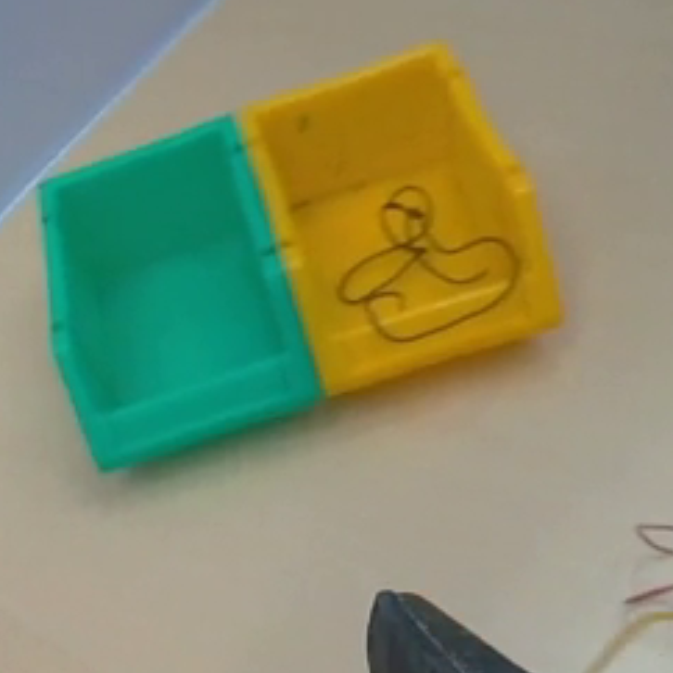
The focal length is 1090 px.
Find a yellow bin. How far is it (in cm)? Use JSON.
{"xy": [393, 187], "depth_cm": 64.0}
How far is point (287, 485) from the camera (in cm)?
54.7
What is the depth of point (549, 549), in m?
0.482
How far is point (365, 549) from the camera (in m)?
0.511
